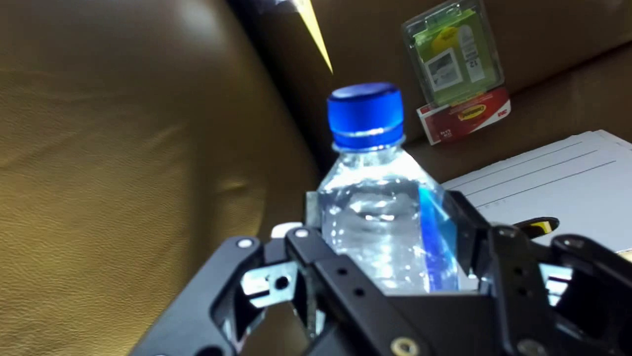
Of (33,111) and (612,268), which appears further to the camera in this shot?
(33,111)

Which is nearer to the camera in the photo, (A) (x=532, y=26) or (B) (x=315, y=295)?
(B) (x=315, y=295)

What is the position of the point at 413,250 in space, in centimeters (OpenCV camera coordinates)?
(4.2, 3.2, 16.0)

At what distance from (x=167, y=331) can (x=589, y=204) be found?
352 millimetres

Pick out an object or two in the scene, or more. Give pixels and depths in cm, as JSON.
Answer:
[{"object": "bottle", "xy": [368, 232], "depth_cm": 16.5}]

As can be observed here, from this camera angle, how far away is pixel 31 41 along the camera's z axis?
23.2 cm

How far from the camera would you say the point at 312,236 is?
123 millimetres

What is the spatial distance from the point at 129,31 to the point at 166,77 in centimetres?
4.4

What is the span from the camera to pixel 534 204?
353 millimetres

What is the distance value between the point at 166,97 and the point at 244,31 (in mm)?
221

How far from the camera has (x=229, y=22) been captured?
0.446 metres

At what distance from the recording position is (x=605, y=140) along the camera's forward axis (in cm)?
41.2

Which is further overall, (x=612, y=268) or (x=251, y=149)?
(x=251, y=149)

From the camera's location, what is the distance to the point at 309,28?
0.490 metres

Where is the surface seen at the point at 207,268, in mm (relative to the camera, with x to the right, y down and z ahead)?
(-32, 26, 104)

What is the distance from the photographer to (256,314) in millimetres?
117

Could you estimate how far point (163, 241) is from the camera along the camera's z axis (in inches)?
10.82
